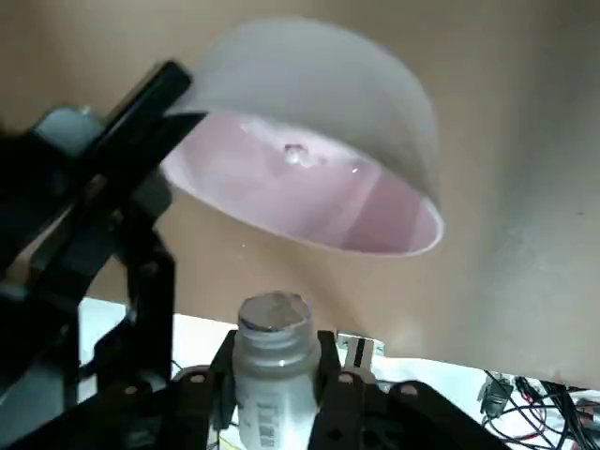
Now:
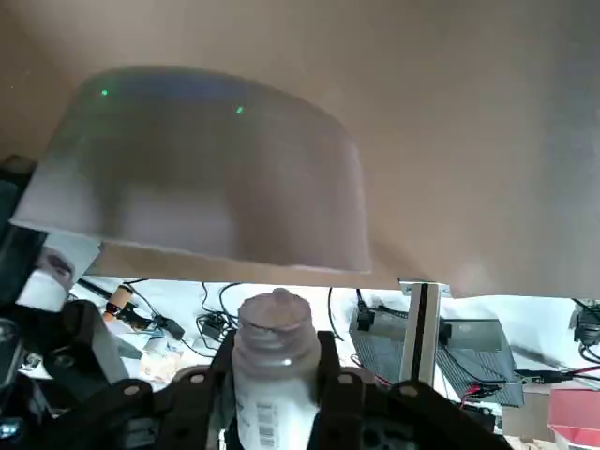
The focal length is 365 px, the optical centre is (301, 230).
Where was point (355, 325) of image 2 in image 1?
hidden
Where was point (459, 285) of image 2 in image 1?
[393, 343]
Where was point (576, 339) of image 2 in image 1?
[481, 411]
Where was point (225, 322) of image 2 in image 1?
hidden
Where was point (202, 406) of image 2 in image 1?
on the gripper
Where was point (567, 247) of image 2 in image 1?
[490, 320]
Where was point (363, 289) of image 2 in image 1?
hidden
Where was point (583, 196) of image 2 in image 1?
[509, 276]
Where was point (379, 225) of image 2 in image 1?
[333, 273]
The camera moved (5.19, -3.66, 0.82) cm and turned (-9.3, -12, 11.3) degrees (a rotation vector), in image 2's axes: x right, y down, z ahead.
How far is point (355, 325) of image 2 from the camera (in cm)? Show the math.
Match in image 1: hidden, so can't triangulate
Depth by eye ≈ 67.8 cm
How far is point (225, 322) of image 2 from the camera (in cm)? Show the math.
Match in image 1: hidden, so can't triangulate
Depth by eye ≈ 98.1 cm
